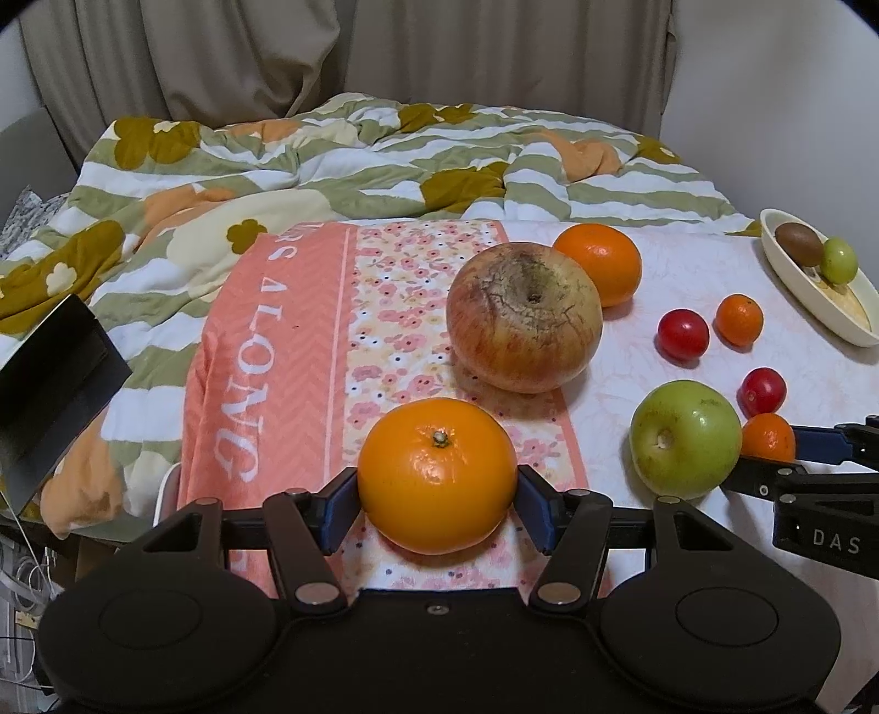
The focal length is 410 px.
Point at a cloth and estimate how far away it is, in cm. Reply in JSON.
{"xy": [276, 417], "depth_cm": 18.9}
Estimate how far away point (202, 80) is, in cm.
80.7
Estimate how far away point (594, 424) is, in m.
0.191
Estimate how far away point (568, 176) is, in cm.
73.8
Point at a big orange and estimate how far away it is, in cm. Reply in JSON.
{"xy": [438, 464], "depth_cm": 12.4}
